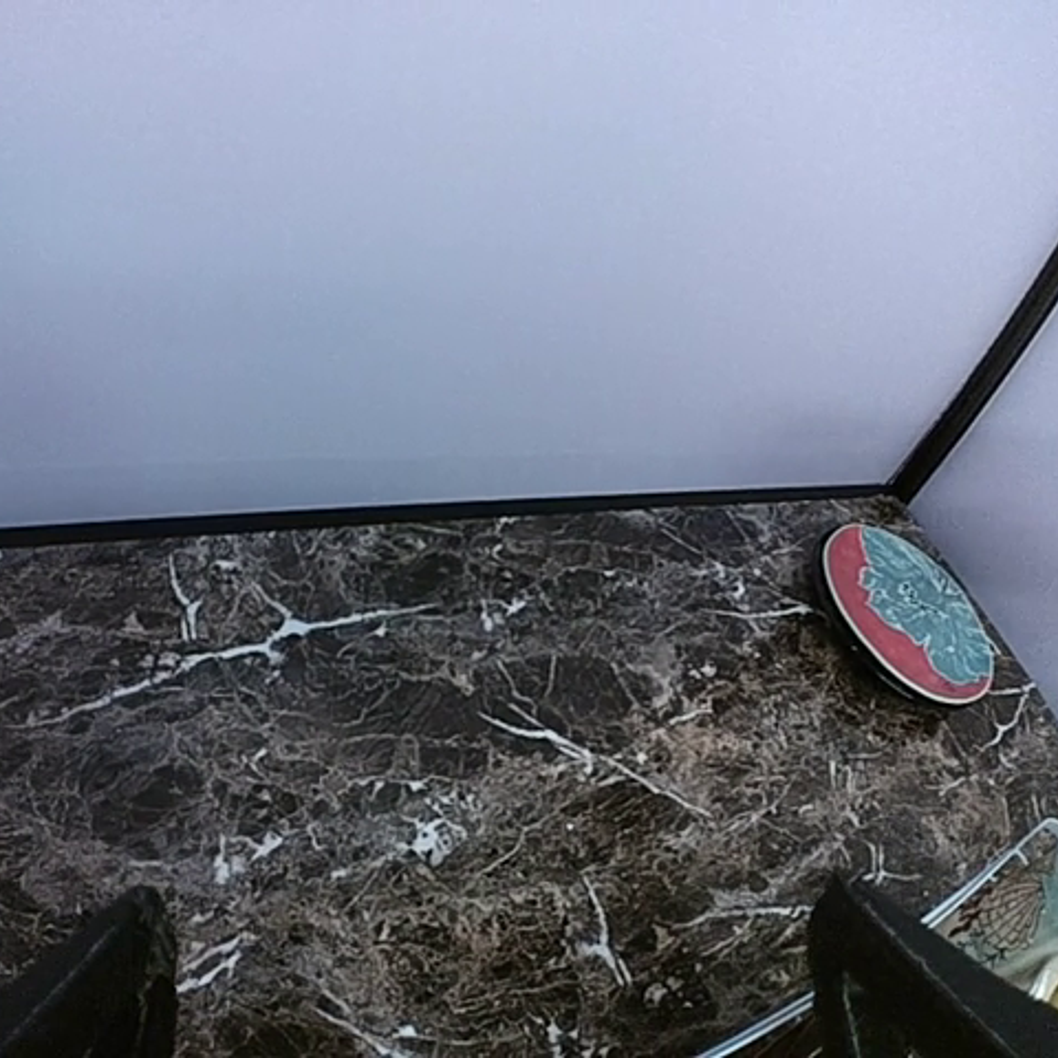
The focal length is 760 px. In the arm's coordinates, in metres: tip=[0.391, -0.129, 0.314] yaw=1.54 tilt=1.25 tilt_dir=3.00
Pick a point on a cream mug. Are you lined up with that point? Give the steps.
Cream mug: at (1048, 920)
Spot straight below the gripper: below the picture
Gap right in the picture ≈ 0.391 m
Gap up in the picture ≈ 0.040 m
Picture right, in the arm's axes = (cos(yaw), sin(yaw)) = (cos(1.54), sin(1.54)) = (0.031, 1.000)
Picture up, in the arm's axes = (-sin(yaw), cos(yaw)) = (-1.000, 0.031)
Move = gap right × picture right + gap up × picture up = 0.391 × (0.031, 1.000) + 0.040 × (-1.000, 0.031) = (-0.028, 0.392) m
New position = tip + move = (0.391, -0.129) + (-0.028, 0.392) = (0.363, 0.263) m
Length of the move = √((-0.028)² + 0.392²) = 0.393 m
Lined up (within 0.02 m)? 0.393 ≥ 0.02, so no
